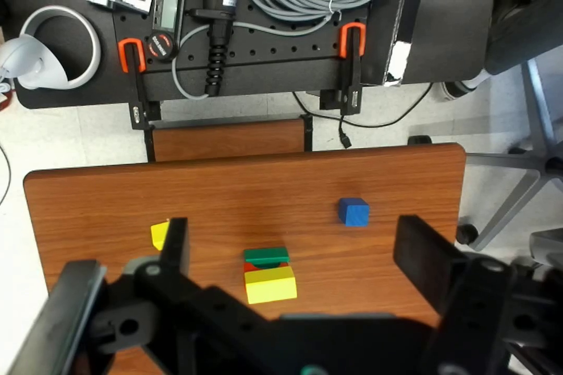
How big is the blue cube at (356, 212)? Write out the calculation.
Actual size ≈ 3.9 cm
Edge pixels: (338, 212), (368, 212)
Size in the image = 368 − 338 = 30 px
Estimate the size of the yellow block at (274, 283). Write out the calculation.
Actual size ≈ 6.2 cm
Edge pixels: (246, 288), (295, 281)
Size in the image = √((295 − 246)² + (288 − 281)²) = 49 px
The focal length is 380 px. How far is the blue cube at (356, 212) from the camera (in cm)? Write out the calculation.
Depth = focal length × actual size / size in the image = 380 × 3.9 / 30 = 49.4 cm
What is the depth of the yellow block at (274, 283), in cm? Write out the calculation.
Depth = focal length × actual size / size in the image = 380 × 6.2 / 49 = 48.1 cm
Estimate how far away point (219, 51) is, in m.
0.494
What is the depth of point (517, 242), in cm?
136.2
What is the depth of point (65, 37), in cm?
49.8
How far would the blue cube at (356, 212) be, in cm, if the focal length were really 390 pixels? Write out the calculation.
Depth = focal length × actual size / size in the image = 390 × 3.9 / 30 = 50.7 cm
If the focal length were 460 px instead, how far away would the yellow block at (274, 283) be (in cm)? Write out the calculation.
Depth = focal length × actual size / size in the image = 460 × 6.2 / 49 = 58.2 cm
